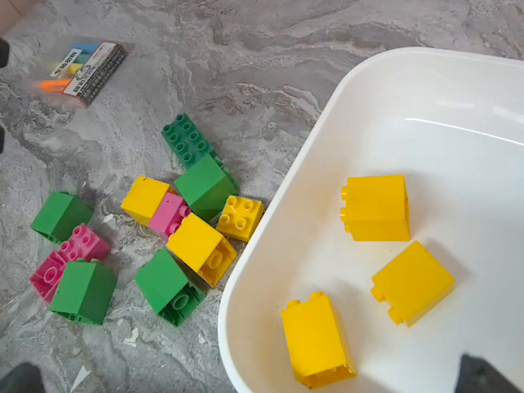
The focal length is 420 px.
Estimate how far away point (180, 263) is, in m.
0.34
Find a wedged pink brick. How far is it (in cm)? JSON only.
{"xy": [171, 210], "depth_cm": 35.0}
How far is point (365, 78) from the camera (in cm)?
31.7
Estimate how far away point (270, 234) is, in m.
0.27
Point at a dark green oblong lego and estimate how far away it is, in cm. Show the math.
Position in the image: (163, 281)
Endpoints: (146, 263), (190, 313)
Size in pixels = √((190 − 146)² + (313 − 263)²) = 67 px
True size ≈ 5.0 cm
Distance = focal length × true size / size in pixels = 420 × 5.0 / 67 = 31.3 cm
